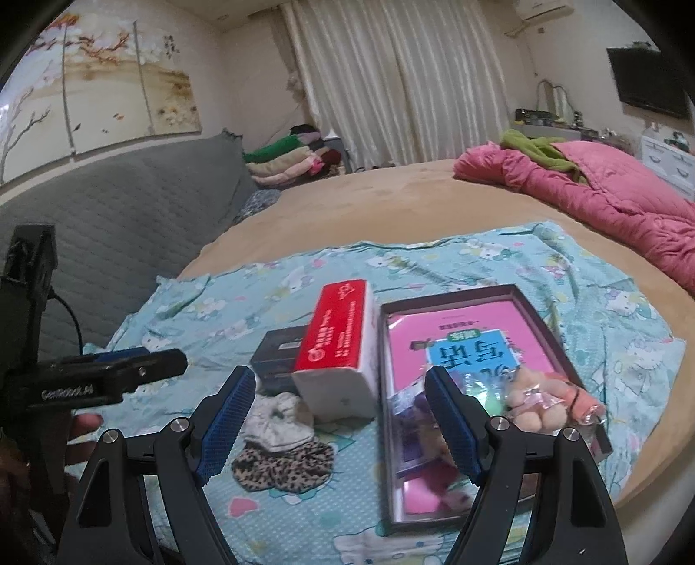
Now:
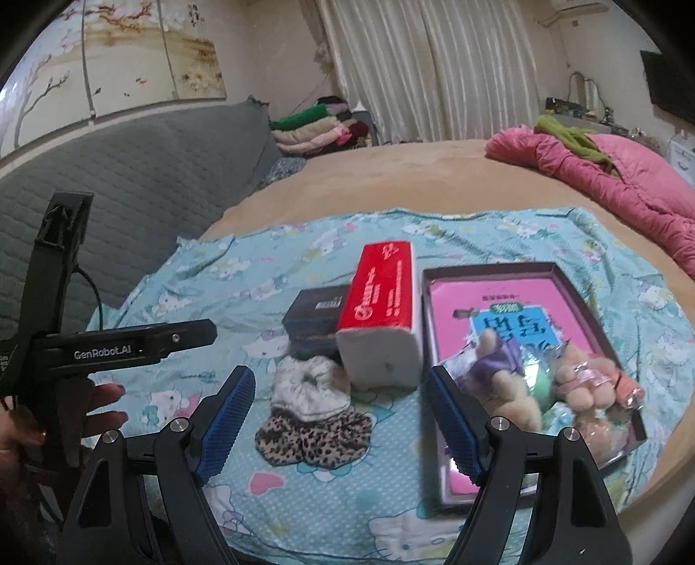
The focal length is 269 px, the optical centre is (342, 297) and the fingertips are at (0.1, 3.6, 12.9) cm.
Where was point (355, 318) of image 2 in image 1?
[309, 360]
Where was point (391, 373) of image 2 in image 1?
[348, 406]
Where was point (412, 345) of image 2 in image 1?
[363, 381]
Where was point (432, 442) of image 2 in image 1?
[387, 468]
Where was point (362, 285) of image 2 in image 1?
[318, 327]
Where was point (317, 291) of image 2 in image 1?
[282, 332]
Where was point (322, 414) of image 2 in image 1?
[288, 445]
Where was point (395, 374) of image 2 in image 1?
[353, 407]
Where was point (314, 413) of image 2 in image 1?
[280, 445]
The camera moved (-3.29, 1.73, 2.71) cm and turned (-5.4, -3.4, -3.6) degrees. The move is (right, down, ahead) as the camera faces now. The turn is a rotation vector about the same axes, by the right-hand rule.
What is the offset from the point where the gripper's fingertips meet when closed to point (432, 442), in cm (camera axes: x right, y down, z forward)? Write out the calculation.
Match in image 1: (387, 468)
Lens distortion: too large to triangulate
Depth: about 21.6 cm
Right of the camera: about 8.4 cm
Down from the camera: about 13.6 cm
Offset = (right, down, depth) - fingertips = (8.4, 13.6, 21.6) - (0.1, 3.6, 12.9) = (8.3, 10.0, 8.7) cm
Between the fingers? no
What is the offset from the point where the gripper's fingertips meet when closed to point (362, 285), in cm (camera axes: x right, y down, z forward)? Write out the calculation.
Match in image 1: (318, 327)
Lens distortion: small
Corrected for the turn = (318, 327) rotated by (5.4, 3.4, 3.6) degrees = (333, 300)
Disparity in x = 333 - 362 = -29 px
Pixels from centre = 333 - 342 = -9 px
Depth = (focal length * move right - pixels from centre * move ahead) / disparity = (269 * (-3.29) - (-9) * 2.71) / (-29) = (-885.01 - (-24.39)) / (-29) = -860.62 / (-29) = 29.7 cm
Right of the camera = (x - centre x) * depth / focal length = (362 - 342) * 29.7 / 269 = 2.2 cm
Down from the camera = (y - centre y) * depth / focal length = (285 - 297) * 29.7 / 269 = -1.3 cm
Offset = (right, down, depth) - fingertips = (2.2, -1.3, 29.7) - (0.1, 3.6, 12.9) = (2.1, -4.9, 16.8) cm
Between the fingers? no
